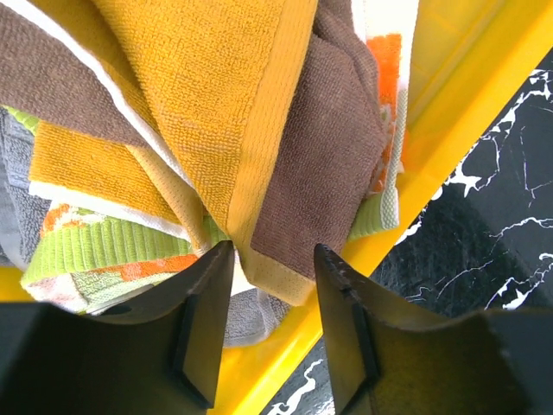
what depth is the yellow bin seen at (457, 95) at
Use mm. Roughly is fine.
Answer:
158 millimetres
does the towels seen at (199, 104) exceed 200 millimetres in distance from the camera
True or false?
Answer:
false
How far does the camera sit from the surface at (122, 98)? Use mm. Roughly is fine.
Answer:
112 millimetres
Order the surface at (181, 303) and the surface at (518, 240) by distance to the camera: which is closest?
Answer:
the surface at (181, 303)
Give me the depth of the surface at (229, 180). Use mm. Roughly is fine.
Answer:
132 millimetres
What is the distance between the camera and the surface at (215, 145)? Use mm. Roughly is fine.
Answer:
125 millimetres
Can you tell how far the surface at (537, 95) is from the camera? Use mm. Roughly is fine.
Answer:
198 millimetres
